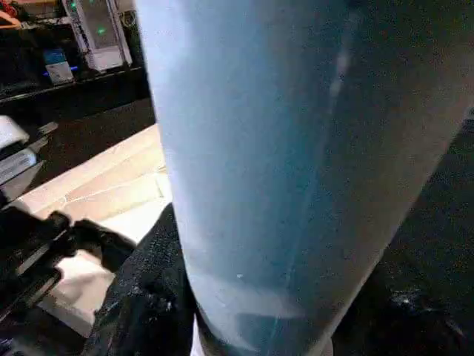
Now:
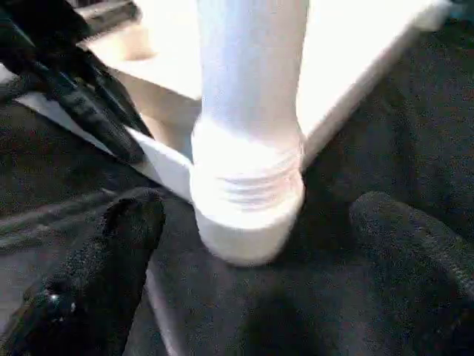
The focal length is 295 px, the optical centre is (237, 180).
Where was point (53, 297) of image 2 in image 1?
on the gripper
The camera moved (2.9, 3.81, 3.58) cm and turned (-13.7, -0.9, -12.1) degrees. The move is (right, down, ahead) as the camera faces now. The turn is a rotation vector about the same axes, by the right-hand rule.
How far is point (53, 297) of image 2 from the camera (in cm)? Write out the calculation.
Match in image 1: it moves with the camera, so can't triangulate
Estimated depth ≈ 5.8 cm
